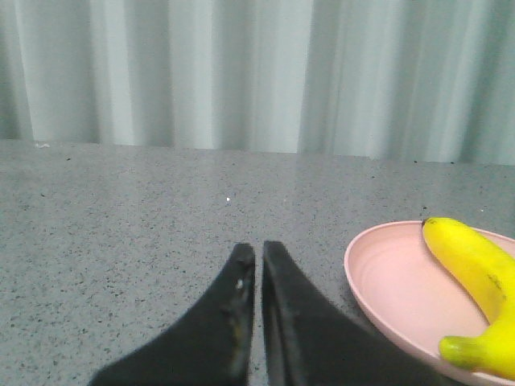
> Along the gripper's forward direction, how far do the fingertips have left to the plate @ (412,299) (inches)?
7.1in.
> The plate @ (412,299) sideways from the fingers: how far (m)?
Right 0.133m.
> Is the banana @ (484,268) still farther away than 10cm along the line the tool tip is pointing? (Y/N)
Y.
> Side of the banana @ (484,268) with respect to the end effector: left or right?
Right.
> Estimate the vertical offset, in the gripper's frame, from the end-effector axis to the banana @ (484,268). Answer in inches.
Down 4.3in.
